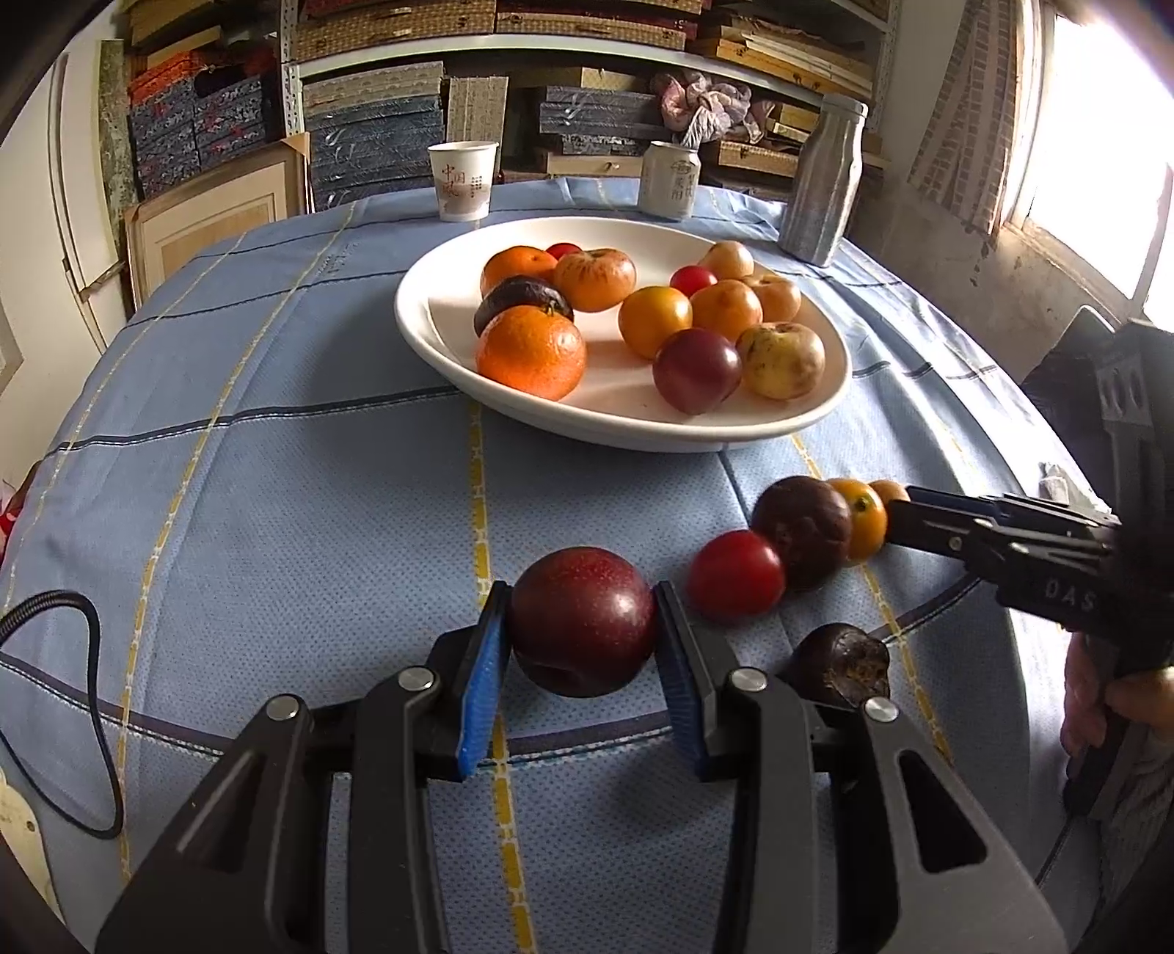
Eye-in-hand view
The distance between the lens and the blue checked tablecloth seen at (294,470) is 7 inches.
A straight line from the blue checked tablecloth to the dark red plum seen at (584,621) would be 6 inches long.
Judging by eye, the dark red plum is 4 inches from the camera.
